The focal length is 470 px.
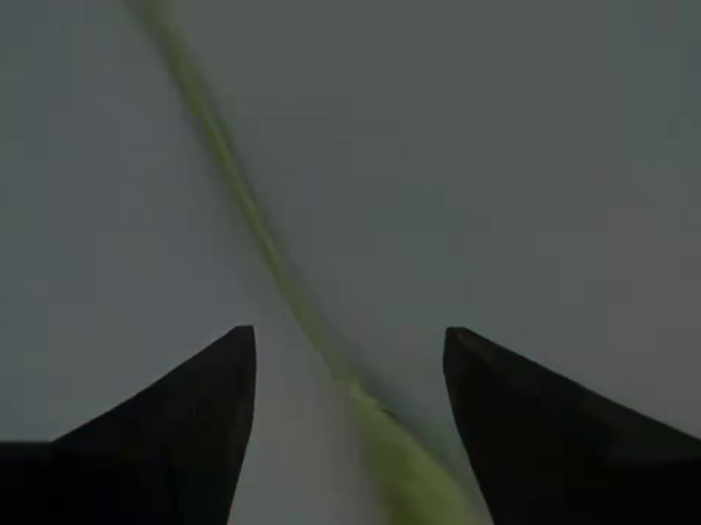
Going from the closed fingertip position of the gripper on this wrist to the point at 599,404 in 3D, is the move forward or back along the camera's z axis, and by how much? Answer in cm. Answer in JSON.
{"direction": "back", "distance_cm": 3.7}

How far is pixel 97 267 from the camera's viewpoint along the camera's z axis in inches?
5.64

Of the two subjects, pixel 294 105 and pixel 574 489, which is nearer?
pixel 574 489

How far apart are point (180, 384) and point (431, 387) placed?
0.110 meters

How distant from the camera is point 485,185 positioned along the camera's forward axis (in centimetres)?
15.0

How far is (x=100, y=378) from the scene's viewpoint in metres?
0.153

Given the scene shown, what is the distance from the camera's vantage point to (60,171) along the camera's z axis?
0.442ft

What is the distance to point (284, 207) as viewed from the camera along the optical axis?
145 millimetres

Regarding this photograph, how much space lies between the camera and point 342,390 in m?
0.162

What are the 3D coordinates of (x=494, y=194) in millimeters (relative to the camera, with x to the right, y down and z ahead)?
(44, -21, 151)

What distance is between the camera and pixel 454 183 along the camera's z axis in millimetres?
148

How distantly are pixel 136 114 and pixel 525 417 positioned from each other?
0.412 feet

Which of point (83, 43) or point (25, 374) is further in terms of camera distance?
point (25, 374)

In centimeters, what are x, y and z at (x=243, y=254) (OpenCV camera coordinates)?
(-3.4, -0.3, 14.7)

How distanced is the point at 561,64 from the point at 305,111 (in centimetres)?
7.5

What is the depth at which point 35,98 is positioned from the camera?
0.423 ft

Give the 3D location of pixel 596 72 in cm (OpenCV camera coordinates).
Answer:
(7.1, -5.6, 14.5)

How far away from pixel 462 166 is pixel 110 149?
0.106 metres

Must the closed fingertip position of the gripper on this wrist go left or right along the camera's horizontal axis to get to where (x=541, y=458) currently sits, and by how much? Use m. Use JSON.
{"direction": "right", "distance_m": 0.027}

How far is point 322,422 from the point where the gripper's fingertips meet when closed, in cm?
6.7

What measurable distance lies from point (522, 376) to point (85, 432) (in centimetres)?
6.7

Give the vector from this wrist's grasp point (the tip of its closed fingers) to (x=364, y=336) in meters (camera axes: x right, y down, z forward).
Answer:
(0.004, 0.005, 0.049)

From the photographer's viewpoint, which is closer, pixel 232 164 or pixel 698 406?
pixel 232 164

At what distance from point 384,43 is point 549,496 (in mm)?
118

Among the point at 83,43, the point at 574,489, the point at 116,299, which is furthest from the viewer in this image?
the point at 116,299

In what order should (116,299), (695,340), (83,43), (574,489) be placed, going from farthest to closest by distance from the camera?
(695,340) → (116,299) → (83,43) → (574,489)

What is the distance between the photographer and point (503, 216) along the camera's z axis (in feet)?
0.501
